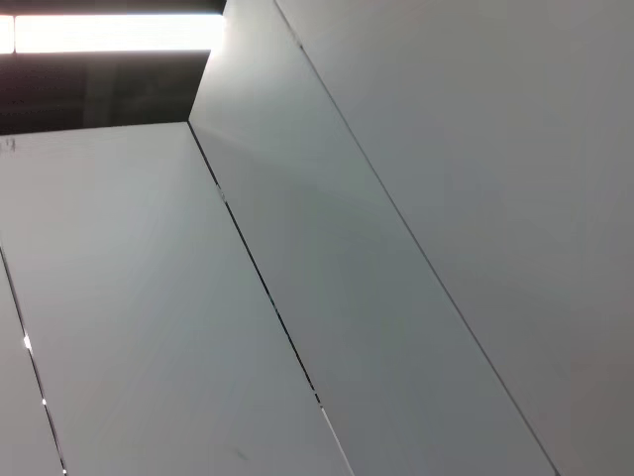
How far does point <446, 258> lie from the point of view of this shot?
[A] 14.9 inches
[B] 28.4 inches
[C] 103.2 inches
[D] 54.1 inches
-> [B] 28.4 inches
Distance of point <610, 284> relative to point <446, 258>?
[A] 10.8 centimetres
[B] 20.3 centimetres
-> [B] 20.3 centimetres
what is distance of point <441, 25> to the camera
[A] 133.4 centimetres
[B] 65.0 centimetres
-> [B] 65.0 centimetres
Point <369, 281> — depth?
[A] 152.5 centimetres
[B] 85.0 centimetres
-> [B] 85.0 centimetres
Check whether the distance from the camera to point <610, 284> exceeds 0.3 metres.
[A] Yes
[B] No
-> [A] Yes
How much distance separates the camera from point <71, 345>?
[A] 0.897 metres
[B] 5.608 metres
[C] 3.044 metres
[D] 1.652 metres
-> [A] 0.897 metres
